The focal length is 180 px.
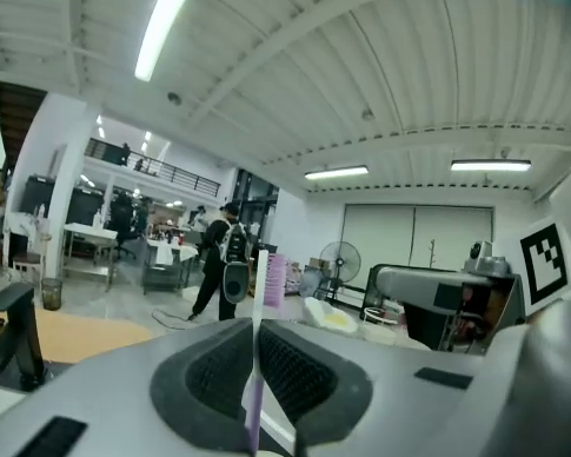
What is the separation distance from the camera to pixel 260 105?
6.946 ft

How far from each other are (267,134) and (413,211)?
3626mm

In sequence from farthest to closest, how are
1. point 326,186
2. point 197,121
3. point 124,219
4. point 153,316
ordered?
point 326,186 > point 124,219 > point 197,121 > point 153,316

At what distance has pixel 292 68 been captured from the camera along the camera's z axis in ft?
4.939

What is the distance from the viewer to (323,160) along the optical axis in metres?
3.271

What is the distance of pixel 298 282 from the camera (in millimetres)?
4395

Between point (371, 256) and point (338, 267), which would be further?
point (371, 256)

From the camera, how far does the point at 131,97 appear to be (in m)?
1.735

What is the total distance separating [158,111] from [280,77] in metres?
2.127

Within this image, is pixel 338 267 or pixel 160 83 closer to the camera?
pixel 160 83

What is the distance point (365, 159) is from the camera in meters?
3.061

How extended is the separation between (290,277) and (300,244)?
3.722ft

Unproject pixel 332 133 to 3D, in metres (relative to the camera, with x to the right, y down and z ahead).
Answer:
(0.742, -1.421, 2.526)

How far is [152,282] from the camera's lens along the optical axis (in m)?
2.283

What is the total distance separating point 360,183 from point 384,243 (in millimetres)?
1517

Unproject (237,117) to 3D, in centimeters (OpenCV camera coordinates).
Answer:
(-68.6, -171.9, 239.8)

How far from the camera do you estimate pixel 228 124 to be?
2582 millimetres

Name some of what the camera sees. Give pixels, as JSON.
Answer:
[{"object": "toothbrush", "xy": [271, 280]}]
